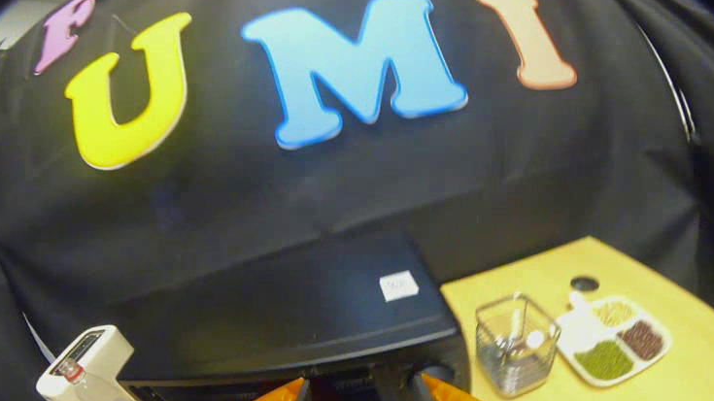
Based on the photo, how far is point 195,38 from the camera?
440mm

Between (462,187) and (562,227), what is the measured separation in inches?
10.35

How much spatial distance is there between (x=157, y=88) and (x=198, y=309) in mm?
430

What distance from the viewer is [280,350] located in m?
0.209

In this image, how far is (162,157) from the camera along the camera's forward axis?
46.5 cm

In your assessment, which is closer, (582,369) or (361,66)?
(582,369)

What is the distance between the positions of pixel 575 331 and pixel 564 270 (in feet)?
0.652

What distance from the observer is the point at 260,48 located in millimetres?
462

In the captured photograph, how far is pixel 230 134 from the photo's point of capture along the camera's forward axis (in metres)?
0.479

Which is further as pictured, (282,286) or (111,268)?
(111,268)

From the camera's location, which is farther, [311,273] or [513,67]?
[513,67]

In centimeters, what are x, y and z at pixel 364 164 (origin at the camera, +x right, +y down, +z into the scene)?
(1.3, -6.8, 51.1)

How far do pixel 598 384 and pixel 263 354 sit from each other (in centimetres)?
37.5

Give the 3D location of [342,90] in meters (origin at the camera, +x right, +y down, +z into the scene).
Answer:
(-0.023, -0.211, 0.492)

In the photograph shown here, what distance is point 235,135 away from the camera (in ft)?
1.579

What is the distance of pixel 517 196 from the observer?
1.761 ft

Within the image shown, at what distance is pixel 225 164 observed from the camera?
48.6 cm

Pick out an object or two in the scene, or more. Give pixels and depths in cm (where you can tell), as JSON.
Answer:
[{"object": "black electric oven", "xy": [303, 315], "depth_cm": 25.6}, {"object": "wire basket", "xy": [515, 344]}]
